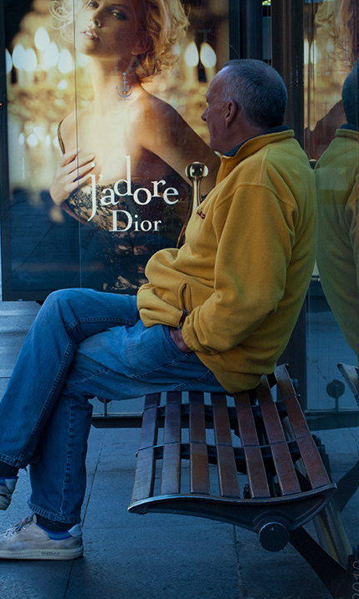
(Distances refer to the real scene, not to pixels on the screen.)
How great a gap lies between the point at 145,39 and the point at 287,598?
3471 mm

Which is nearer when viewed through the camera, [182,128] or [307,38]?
[307,38]

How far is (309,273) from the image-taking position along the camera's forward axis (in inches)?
109

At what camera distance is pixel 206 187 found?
5447mm

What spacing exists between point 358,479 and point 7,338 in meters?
4.18

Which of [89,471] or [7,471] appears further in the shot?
[89,471]

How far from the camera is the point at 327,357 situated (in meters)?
2.98

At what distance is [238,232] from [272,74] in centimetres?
54

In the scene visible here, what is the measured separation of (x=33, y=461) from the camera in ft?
9.77

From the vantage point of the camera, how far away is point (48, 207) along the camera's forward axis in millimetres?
5893

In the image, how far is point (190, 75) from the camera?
5.28 m

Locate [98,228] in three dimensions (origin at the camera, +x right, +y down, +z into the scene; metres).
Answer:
(-0.49, -0.43, 5.53)

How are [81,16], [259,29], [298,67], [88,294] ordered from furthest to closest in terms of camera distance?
[81,16]
[259,29]
[298,67]
[88,294]

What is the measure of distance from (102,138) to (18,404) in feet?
9.43

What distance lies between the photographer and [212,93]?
110 inches

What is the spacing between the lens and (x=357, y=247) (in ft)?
7.71

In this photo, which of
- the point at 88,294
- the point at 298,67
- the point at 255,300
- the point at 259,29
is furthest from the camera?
the point at 259,29

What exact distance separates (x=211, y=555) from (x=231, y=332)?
2.83 ft

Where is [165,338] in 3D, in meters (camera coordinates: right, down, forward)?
(-0.04, 0.12, 2.82)

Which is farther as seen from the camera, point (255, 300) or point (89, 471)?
point (89, 471)

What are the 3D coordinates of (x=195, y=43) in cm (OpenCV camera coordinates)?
(9, -147, 524)

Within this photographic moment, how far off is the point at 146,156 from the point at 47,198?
848 mm

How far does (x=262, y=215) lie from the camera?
255 cm
